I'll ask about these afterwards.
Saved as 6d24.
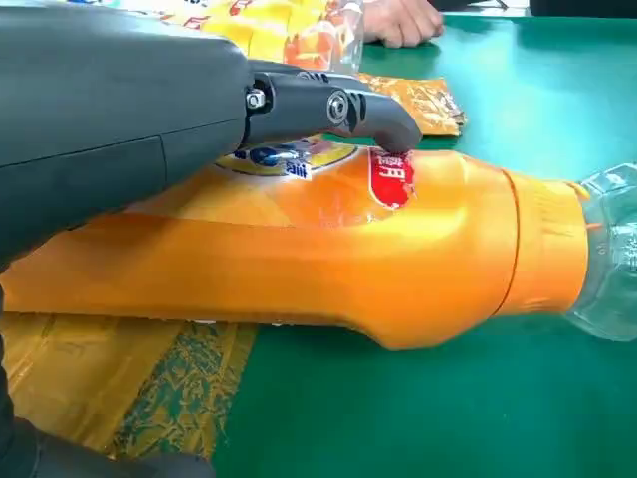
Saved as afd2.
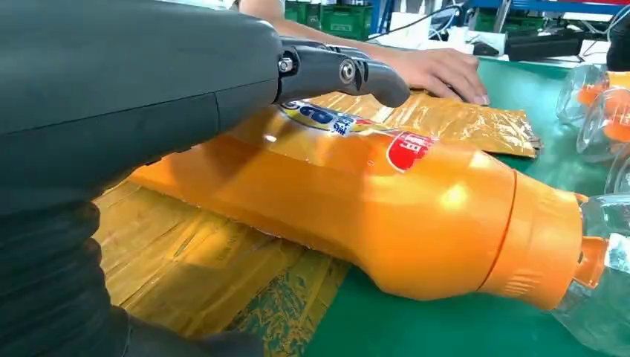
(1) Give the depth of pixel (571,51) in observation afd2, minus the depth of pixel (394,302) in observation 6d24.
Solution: 50.2 centimetres
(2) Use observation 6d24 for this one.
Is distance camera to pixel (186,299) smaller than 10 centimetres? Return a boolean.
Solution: false
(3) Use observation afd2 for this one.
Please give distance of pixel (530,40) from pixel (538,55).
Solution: 3.5 centimetres
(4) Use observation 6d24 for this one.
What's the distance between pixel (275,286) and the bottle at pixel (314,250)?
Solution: 1.7 centimetres
